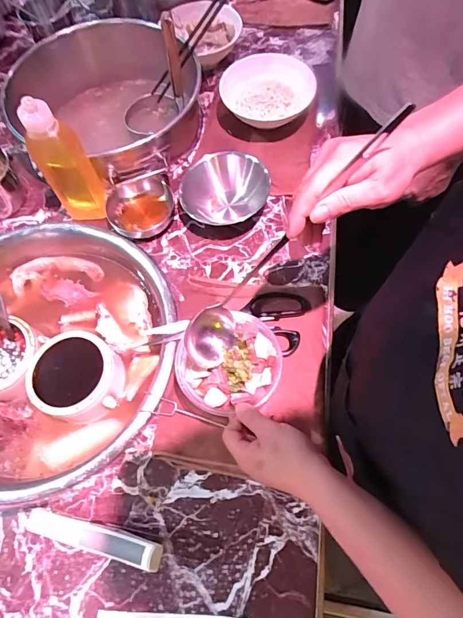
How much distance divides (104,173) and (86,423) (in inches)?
16.61

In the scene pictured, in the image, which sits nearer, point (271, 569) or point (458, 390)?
point (458, 390)

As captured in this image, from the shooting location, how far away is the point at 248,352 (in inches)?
20.11

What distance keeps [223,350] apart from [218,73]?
0.657 m

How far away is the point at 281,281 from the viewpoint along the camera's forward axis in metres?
0.633

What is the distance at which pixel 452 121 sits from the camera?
0.355m

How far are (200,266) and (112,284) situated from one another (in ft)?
0.552

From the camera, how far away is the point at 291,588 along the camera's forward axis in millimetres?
466

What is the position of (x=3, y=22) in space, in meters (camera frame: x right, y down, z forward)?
(-0.549, -0.691, 0.944)

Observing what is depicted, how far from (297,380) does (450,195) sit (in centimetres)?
32.8

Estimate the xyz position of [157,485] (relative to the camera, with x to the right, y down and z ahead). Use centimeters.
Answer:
(-9.8, 23.4, 51.9)

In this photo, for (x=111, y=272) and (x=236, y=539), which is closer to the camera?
(x=236, y=539)

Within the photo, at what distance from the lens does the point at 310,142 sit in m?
0.728

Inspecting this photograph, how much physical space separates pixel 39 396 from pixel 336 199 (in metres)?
0.479

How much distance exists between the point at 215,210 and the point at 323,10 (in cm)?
60.7

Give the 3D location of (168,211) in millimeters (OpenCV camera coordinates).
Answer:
(-112, -172, 691)

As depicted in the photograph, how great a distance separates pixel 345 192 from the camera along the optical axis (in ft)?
1.145

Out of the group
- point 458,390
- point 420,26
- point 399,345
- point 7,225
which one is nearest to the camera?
point 458,390

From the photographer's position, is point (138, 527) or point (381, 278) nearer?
point (138, 527)

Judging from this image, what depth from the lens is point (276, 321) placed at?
59.1cm

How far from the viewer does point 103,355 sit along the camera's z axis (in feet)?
1.926

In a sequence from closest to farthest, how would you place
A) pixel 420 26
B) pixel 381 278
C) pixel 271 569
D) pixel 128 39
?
pixel 271 569 → pixel 420 26 → pixel 128 39 → pixel 381 278

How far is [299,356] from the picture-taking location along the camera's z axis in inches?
22.65
